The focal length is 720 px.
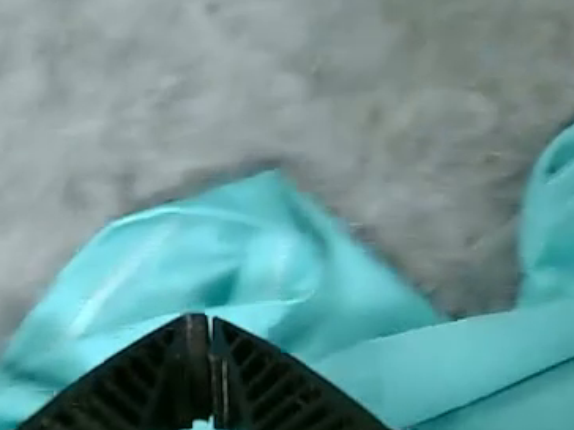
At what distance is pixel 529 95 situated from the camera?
20.7 cm

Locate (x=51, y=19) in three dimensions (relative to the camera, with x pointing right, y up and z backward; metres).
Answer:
(-0.066, 0.055, -0.197)

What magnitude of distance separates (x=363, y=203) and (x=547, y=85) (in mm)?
60

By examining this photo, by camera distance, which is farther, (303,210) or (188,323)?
(303,210)

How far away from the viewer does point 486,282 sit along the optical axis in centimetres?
21.3

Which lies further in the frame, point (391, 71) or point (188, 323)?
point (391, 71)

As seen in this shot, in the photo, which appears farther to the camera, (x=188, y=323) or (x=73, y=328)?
(x=73, y=328)

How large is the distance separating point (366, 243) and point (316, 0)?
70 mm

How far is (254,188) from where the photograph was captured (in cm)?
20.4

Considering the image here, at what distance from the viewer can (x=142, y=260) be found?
0.206 meters

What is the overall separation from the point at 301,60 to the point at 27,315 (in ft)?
0.356

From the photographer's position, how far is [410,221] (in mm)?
209

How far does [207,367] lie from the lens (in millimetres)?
123

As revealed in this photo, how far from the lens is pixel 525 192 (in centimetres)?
21.0

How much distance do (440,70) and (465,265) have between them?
0.185 ft

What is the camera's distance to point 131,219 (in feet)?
0.667

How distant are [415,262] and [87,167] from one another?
98mm

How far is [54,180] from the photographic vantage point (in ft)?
0.663

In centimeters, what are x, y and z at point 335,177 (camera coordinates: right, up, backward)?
(1.4, 1.1, -20.6)

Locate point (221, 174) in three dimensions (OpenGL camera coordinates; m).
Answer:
(-0.019, 0.012, -0.204)

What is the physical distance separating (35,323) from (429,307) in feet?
0.378
